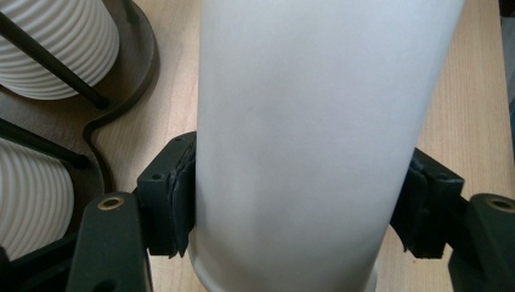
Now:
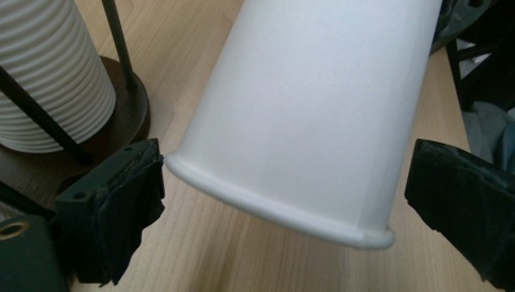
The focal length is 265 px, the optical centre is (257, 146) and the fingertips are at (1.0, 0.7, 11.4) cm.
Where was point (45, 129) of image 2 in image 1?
[58, 75]
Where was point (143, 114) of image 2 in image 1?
[151, 49]
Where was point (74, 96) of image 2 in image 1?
[77, 35]
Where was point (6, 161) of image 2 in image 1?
[26, 110]
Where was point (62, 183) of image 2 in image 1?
[85, 128]
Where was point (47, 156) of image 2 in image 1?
[64, 102]
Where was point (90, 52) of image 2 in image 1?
out of view
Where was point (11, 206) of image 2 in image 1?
[44, 153]
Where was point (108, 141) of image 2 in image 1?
[121, 82]
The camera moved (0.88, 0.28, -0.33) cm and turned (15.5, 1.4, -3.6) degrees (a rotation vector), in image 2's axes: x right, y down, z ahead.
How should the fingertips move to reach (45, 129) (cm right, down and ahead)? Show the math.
In image 1: (58, 75)
Lens distortion: small
Corrected for the turn = (58, 75) rotated by (-15.5, -1.4, 3.6) degrees = (59, 136)
Disparity in x = 59 − 45 = 14 px
Pixels from centre = 59 − 257 = -198 px
Depth = (focal length × move right − pixels from centre × move ahead) / disparity = (265 × 0.88 − (-198) × (-0.33)) / 14 = (233.2 − 65.34) / 14 = 167.86 / 14 = 12.0 cm
Right of the camera = (x − centre x) × depth / focal length = (45 − 257) × 12.0 / 265 = -9.6 cm
Down from the camera = (y − centre y) × depth / focal length = (129 − 146) × 12.0 / 265 = -0.8 cm
From the fingertips = (right, down, depth) − fingertips = (-9.6, -0.8, 12.0) − (1.0, 0.7, 11.4) = (-10.6, -1.5, 0.6) cm
Between the fingers? no
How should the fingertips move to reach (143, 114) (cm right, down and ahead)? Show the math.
In image 1: (151, 49)
Lens distortion: small
Corrected for the turn = (151, 49) rotated by (-15.5, -1.4, 3.6) degrees = (154, 118)
Disparity in x = 154 − 143 = 11 px
Pixels from centre = 154 − 257 = -103 px
Depth = (focal length × move right − pixels from centre × move ahead) / disparity = (265 × 0.88 − (-103) × (-0.33)) / 11 = (233.2 − 33.99) / 11 = 199.21 / 11 = 18.1 cm
Right of the camera = (x − centre x) × depth / focal length = (143 − 257) × 18.1 / 265 = -7.8 cm
Down from the camera = (y − centre y) × depth / focal length = (114 − 146) × 18.1 / 265 = -2.2 cm
From the fingertips = (right, down, depth) − fingertips = (-7.8, -2.2, 18.1) − (1.0, 0.7, 11.4) = (-8.8, -2.9, 6.7) cm
Between the fingers? no
